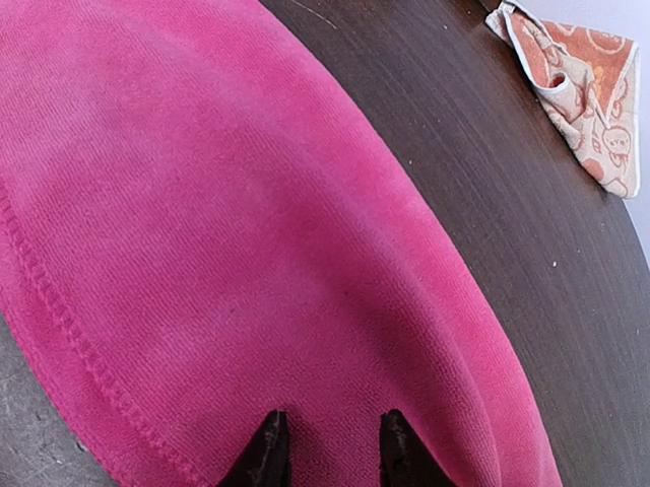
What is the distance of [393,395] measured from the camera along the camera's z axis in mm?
106

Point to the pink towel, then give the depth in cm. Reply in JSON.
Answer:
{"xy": [204, 203], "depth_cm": 9.8}

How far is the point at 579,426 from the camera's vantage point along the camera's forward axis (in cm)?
17.3

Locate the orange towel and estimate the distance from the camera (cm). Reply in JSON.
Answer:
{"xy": [584, 91], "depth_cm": 25.7}

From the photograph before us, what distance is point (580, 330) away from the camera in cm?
19.8

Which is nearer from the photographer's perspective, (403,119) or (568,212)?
(403,119)

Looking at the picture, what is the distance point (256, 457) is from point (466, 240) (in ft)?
0.45

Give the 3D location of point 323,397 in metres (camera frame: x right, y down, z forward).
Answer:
(-0.002, 0.047, 0.097)

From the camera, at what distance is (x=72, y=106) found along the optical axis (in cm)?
8.1

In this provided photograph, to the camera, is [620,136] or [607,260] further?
[620,136]

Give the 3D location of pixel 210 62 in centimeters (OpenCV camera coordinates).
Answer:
(-4.4, -6.7, 11.1)

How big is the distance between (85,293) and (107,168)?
0.120 feet

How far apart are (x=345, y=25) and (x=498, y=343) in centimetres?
18.4

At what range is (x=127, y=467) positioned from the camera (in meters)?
0.07

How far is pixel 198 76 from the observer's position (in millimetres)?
106

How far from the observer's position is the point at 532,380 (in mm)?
158

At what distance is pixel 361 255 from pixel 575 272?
204 mm

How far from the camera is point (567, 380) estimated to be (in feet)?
0.57

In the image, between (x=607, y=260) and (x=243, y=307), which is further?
(x=607, y=260)
